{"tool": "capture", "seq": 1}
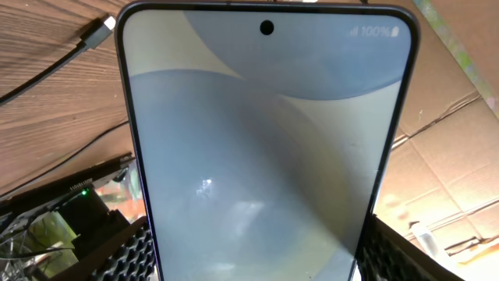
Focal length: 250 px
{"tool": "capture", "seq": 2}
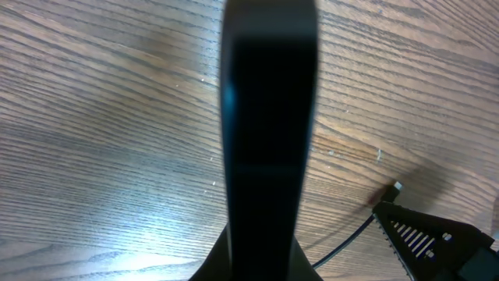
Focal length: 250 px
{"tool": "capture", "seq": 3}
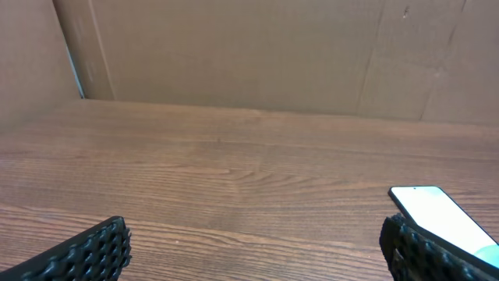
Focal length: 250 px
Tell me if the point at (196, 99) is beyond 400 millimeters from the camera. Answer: Yes.
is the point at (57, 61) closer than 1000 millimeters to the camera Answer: Yes.
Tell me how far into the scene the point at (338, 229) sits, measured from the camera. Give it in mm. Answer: 308
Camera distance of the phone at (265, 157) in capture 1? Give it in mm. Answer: 74
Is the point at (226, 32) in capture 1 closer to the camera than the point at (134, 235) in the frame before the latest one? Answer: Yes.
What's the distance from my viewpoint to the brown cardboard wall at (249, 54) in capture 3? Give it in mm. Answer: 581
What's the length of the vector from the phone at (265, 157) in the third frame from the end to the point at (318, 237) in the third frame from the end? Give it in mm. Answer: 36
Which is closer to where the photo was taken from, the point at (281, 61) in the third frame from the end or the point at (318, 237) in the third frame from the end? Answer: point at (281, 61) in the third frame from the end
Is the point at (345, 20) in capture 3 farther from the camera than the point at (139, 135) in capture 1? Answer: Yes.
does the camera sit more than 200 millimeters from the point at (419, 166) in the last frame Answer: Yes.
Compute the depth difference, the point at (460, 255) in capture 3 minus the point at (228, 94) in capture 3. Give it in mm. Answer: -574
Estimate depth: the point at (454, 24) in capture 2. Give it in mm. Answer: 238
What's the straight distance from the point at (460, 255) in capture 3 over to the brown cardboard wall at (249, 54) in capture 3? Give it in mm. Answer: 566
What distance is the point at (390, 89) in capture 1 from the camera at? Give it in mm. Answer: 65
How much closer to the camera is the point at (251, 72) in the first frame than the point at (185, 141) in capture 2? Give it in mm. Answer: 139
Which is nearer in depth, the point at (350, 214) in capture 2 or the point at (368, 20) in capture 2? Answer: point at (368, 20) in capture 2
